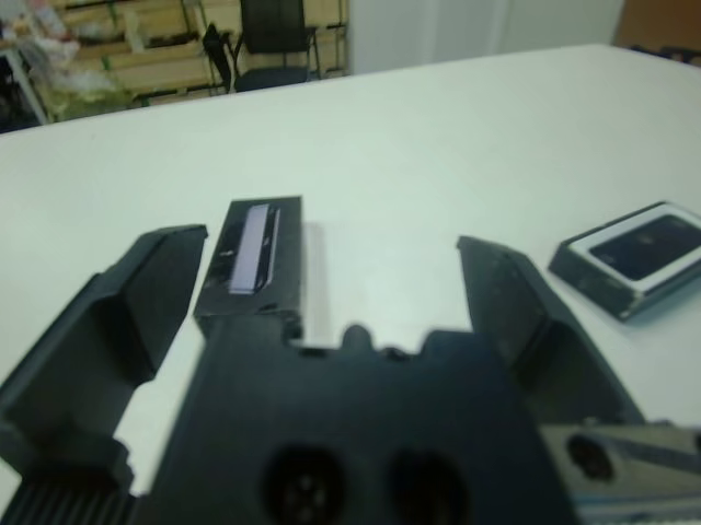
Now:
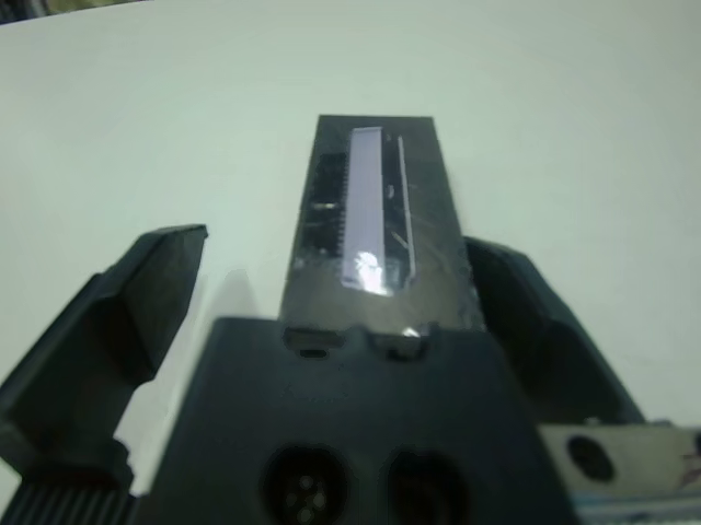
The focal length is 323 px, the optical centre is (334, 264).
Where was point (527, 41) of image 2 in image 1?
[399, 142]
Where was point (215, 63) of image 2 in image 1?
[179, 178]
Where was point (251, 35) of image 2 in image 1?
[206, 155]
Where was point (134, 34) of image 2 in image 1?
[121, 159]
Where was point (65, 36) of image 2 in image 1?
[68, 163]
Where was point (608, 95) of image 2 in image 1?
[446, 176]
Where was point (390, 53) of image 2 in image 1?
[302, 160]
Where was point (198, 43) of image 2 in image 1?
[168, 163]
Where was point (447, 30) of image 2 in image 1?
[345, 140]
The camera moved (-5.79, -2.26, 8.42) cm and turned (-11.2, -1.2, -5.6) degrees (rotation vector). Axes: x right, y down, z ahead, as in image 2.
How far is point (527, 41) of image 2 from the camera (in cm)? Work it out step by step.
Match in image 1: (399, 142)
Lens distortion: small
Without the rotation = (399, 142) rotated by (11.2, 1.2, 5.6) degrees = (429, 71)
Disparity in x = 429 - 527 = -98 px
Pixels from centre = 429 - 334 = 95 px
Depth = (focal length · move right - pixels from centre · move ahead) / disparity = (323 · (-5.79) - 95 · 8.42) / (-98) = (-1870.17 - 799.9) / (-98) = -2670.07 / (-98) = 27.2 cm
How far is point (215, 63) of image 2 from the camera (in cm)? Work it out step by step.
Match in image 1: (179, 178)
Lens distortion: small
Without the rotation = (179, 178) rotated by (11.2, 1.2, 5.6) degrees = (188, 91)
Disparity in y = 91 - 63 = 28 px
Pixels from centre = 91 - 264 = -173 px
Depth = (focal length · move down - pixels from centre · move ahead) / disparity = (323 · (-2.26) - (-173) · 8.42) / 28 = (-729.98 - (-1456.66)) / 28 = 726.68 / 28 = 26.0 cm
